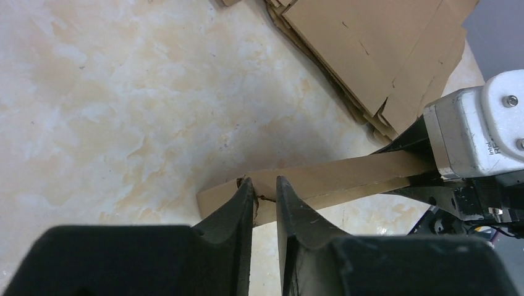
Query: how far is the cardboard at (332, 183) off the gripper centerline, left or right? Give it in meters. Tell me briefly.
Result: About 0.046 metres right.
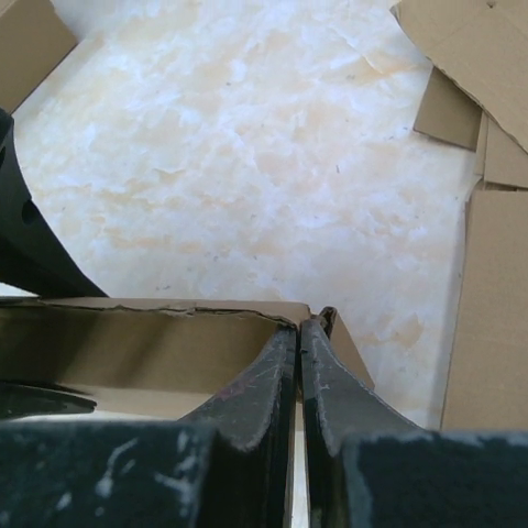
Query: how far is the cardboard at (0, 43) off the gripper centerline, left or right? Give it in meters. Tell me briefly.
Result: About 0.256 metres left.
